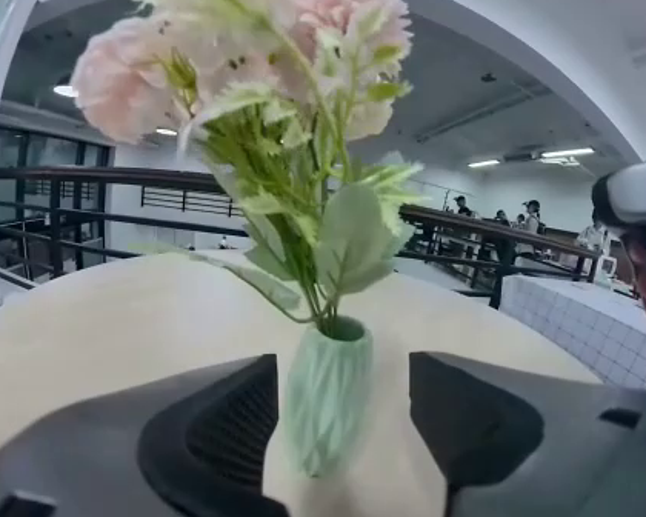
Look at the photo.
Need depth of the spot at pixel (416,345) from the camera. roughly 338mm
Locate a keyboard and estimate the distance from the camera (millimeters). not visible
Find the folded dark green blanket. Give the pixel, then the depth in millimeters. not visible
